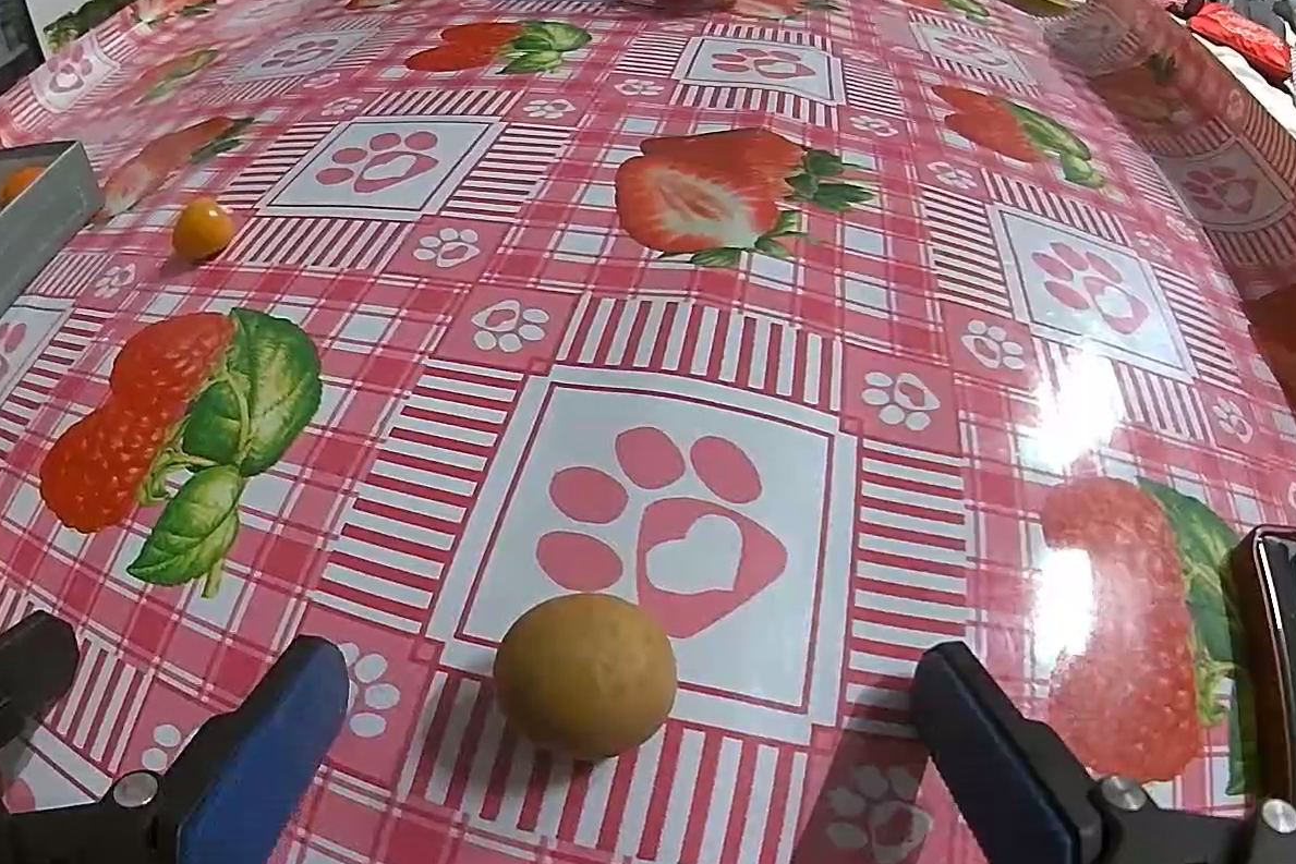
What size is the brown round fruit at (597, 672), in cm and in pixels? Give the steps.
Physical span ≈ 2.7 cm
Edge pixels: (502, 707), (672, 645)
Span in the image = √((672 - 502)² + (707 - 645)²) = 181 px
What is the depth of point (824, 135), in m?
0.227
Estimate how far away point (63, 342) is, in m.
0.166
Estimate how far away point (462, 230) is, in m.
0.188
